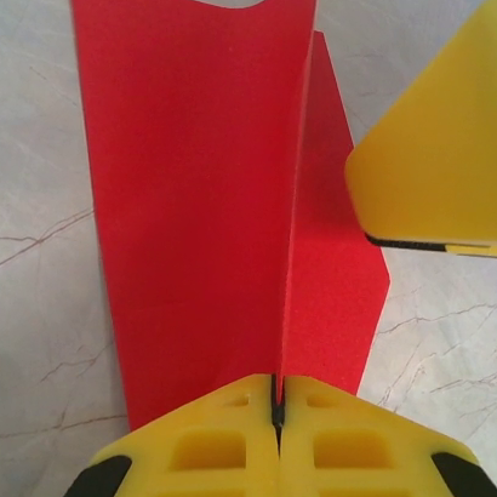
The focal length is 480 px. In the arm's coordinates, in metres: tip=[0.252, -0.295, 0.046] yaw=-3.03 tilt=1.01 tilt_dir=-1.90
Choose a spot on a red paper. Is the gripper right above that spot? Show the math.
Red paper: at (194, 87)
Going straight down, the gripper lands at: (211, 410)
Error right in the image: about -0.012 m
Error up in the image: about 0.088 m
Image right, in the arm's axes = (cos(yaw), sin(yaw)) = (cos(-3.03), sin(-3.03)) = (-0.994, -0.111)
Image up, in the arm's axes = (-sin(yaw), cos(yaw)) = (0.111, -0.994)
Move = error right * image right + error up * image up = -0.012 * (-0.994, -0.111) + 0.088 * (0.111, -0.994) = (0.022, -0.086) m
Goal = tip + move = (0.252, -0.295) + (0.022, -0.086) = (0.274, -0.381) m
Distance to move = sqrt(0.022^2 + (-0.086)^2) = 0.089 m
Lined up (within 0.02 m)? 0.089 >= 0.02, so no
